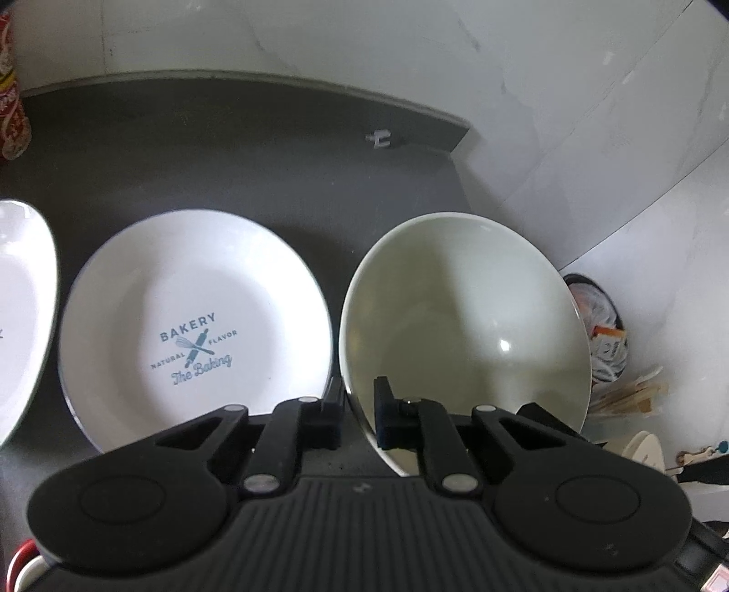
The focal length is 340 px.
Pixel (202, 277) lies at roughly 212 millimeters from the camera.
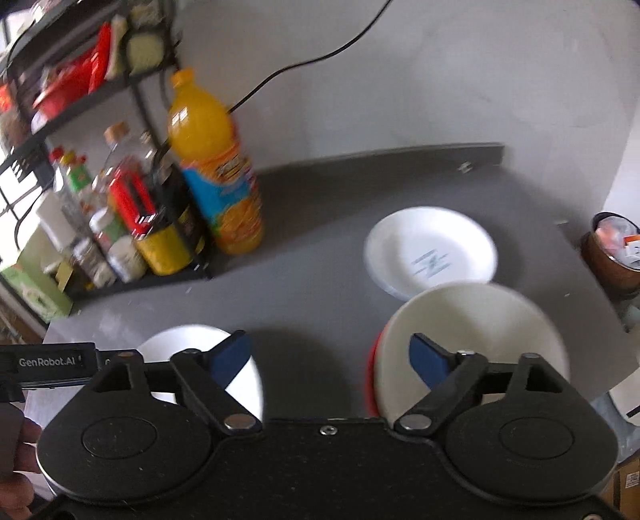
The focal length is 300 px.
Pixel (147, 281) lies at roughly 421 millimeters from the camera.
